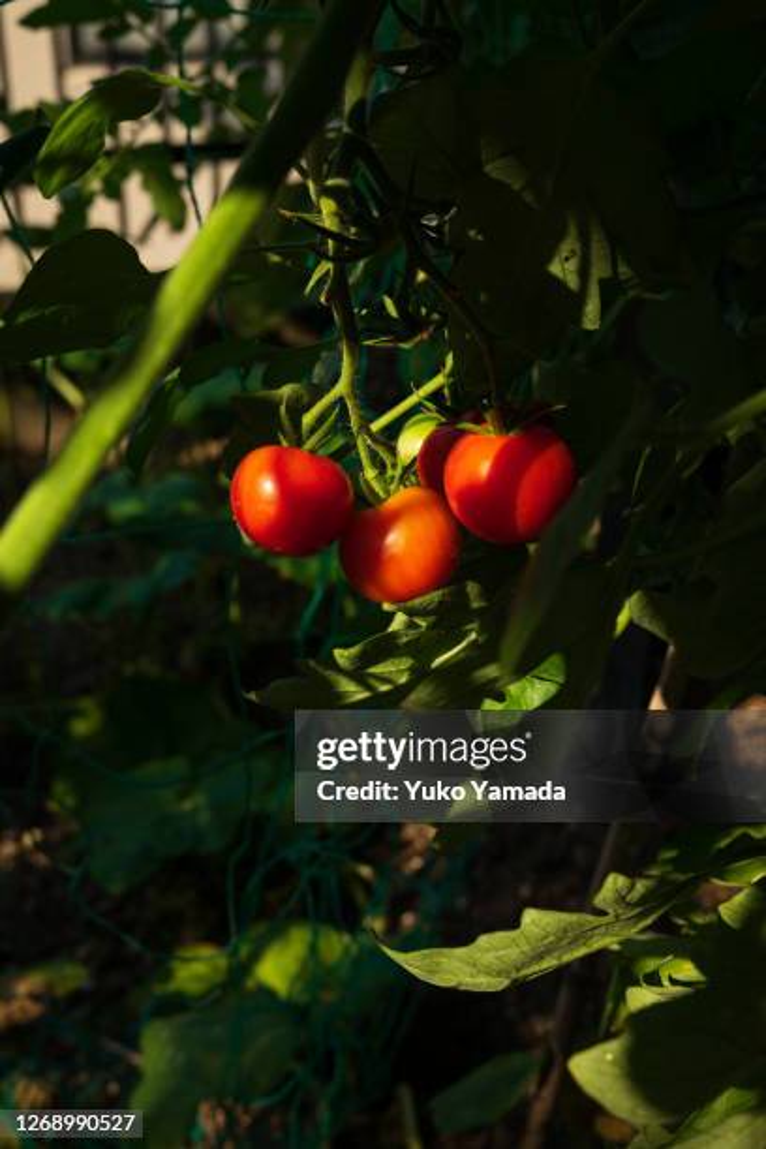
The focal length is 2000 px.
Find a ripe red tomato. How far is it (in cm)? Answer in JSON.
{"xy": [509, 483], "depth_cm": 71.5}
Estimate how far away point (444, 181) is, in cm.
74.1
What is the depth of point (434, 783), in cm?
87.3
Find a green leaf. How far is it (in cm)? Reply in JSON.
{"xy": [545, 937], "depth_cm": 85.9}
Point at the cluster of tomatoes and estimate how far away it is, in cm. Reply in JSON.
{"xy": [412, 515], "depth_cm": 73.5}
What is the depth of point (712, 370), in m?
0.60
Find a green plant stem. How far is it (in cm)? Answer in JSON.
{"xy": [346, 342], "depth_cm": 73.8}
